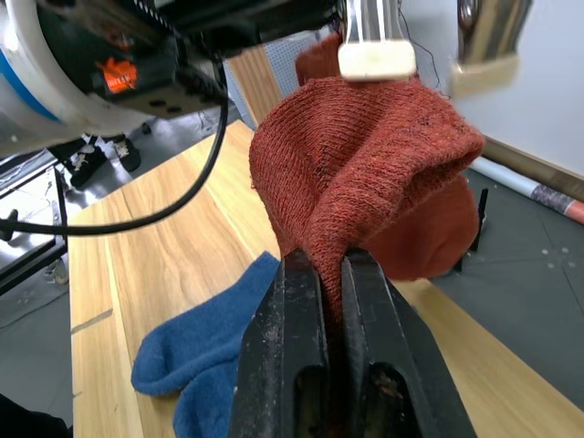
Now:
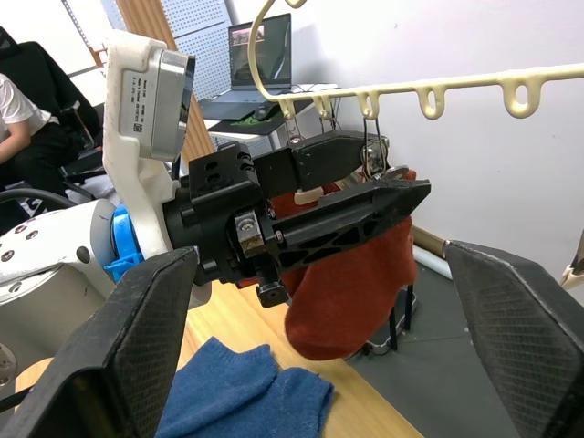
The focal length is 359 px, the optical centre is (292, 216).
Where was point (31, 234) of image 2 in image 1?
out of view
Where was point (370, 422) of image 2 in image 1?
[465, 355]
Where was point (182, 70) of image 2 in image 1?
out of view
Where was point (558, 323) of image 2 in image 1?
on the gripper
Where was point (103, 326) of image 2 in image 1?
on the gripper
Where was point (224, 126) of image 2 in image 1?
hidden
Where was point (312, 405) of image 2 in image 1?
hidden
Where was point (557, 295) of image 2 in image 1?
on the gripper
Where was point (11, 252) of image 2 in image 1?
out of view
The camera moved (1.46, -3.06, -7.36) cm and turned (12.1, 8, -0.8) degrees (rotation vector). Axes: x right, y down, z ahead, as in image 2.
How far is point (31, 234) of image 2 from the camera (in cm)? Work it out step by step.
Same point in image 1: out of view, so can't triangulate
Estimated depth ≈ 15.8 cm
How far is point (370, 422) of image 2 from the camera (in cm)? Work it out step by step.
Same point in image 1: (465, 355)
Lens distortion: small
With the camera's turn undone = (465, 355) rotated by (-12.1, -8, 0.8) degrees = (419, 442)
Parallax in x = 419 - 370 = 49 px
Pixels from centre = 419 - 292 = 127 px
Depth = (focal length * move right - pixels from centre * move ahead) / parallax = (359 * 1.46 - 127 * (-7.36)) / 49 = (524.14 - (-934.72)) / 49 = 1458.86 / 49 = 29.8 cm
